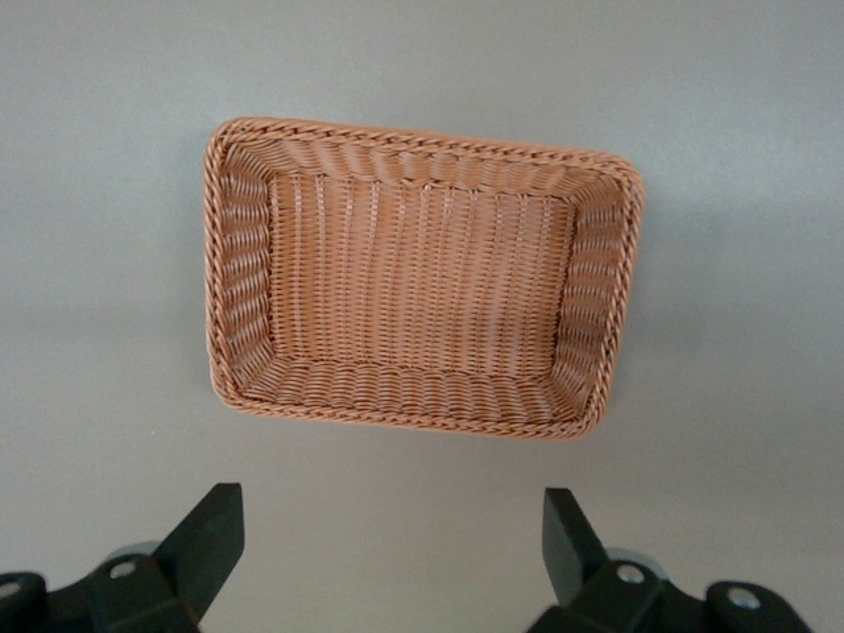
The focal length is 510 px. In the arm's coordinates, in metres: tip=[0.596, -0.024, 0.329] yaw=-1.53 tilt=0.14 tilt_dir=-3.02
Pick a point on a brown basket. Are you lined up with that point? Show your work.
Brown basket: pixel (423, 280)
Where the gripper would land: (411, 310)
Offset right in the picture: about 0.012 m
Offset up in the picture: about 0.029 m
Picture right, in the arm's axes = (cos(yaw), sin(yaw)) = (cos(-1.53), sin(-1.53)) = (0.041, -0.999)
Picture up, in the arm's axes = (-sin(yaw), cos(yaw)) = (0.999, 0.041)
Move = offset right * picture right + offset up * picture up = 0.012 * (0.041, -0.999) + 0.029 * (0.999, 0.041) = (0.029, -0.011) m
Goal = tip + move = (0.596, -0.024) + (0.029, -0.011) = (0.625, -0.035) m
Length of the move = sqrt(0.029^2 + (-0.011)^2) = 0.031 m
Lined up (within 0.02 m)? 0.031 >= 0.02, so no
